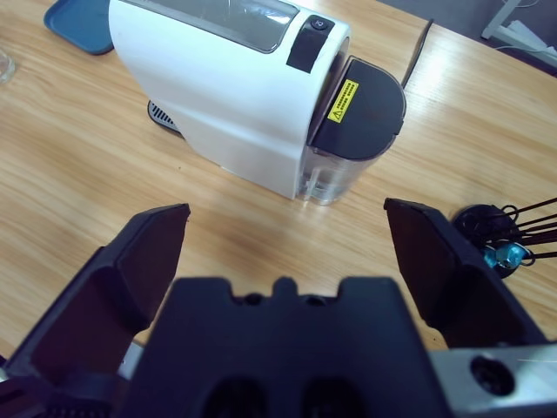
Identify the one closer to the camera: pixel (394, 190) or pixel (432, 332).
pixel (432, 332)
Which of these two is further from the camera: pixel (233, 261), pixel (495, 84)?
pixel (495, 84)
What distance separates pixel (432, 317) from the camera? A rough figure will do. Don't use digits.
eighty-five millimetres
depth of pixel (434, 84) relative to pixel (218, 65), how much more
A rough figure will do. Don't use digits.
two hundred thirty-three millimetres
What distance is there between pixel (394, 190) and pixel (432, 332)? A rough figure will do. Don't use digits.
two hundred four millimetres
